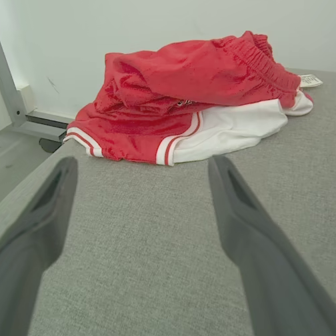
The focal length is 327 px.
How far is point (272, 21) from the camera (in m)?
0.626
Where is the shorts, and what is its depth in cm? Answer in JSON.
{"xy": [192, 96], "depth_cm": 30.3}
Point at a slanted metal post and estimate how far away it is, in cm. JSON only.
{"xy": [0, 69], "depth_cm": 90.1}
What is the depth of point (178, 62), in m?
0.312
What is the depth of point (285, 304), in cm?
6.7
